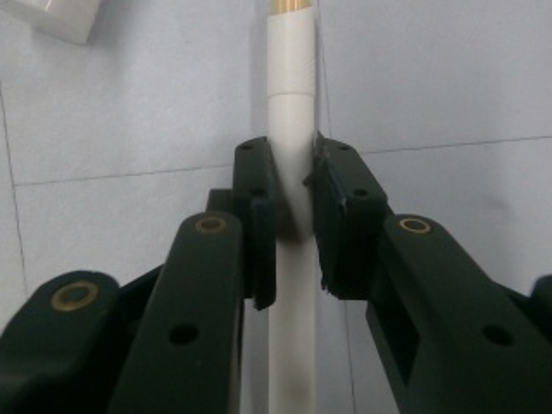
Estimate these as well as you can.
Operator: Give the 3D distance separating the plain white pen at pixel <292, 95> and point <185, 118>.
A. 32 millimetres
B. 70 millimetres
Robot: A
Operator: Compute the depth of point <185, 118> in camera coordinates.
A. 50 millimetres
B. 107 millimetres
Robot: B
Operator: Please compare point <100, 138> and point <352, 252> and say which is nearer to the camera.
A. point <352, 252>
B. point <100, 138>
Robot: A
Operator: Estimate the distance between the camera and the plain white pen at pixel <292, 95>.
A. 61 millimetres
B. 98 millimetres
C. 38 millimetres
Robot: B
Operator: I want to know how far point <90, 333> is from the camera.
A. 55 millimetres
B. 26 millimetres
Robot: A
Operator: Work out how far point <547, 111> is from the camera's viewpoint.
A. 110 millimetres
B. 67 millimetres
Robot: A
